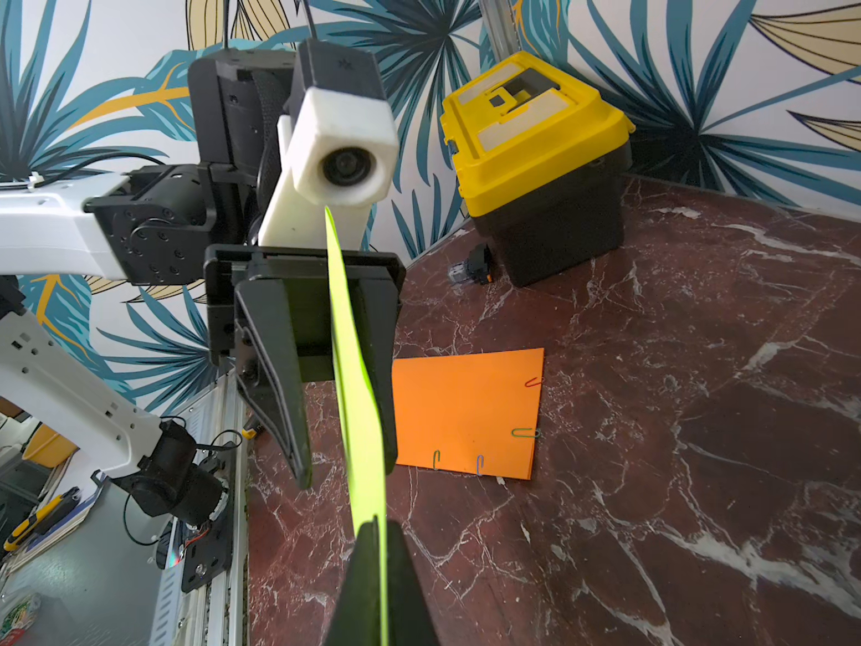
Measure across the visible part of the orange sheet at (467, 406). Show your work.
Real span ≈ 14.3 cm
Edge pixels: (467, 355), (467, 472)
Apparent span = 472 - 355 = 117 px
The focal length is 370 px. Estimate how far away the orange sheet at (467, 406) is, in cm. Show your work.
Distance = focal length · real span / apparent span = 370 · 14.3 / 117 = 45.2 cm
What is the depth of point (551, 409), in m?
0.383
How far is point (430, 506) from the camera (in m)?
0.382
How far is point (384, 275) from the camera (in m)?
0.193
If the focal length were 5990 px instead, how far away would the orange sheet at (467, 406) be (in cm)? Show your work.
Distance = focal length · real span / apparent span = 5990 · 14.3 / 117 = 732.1 cm
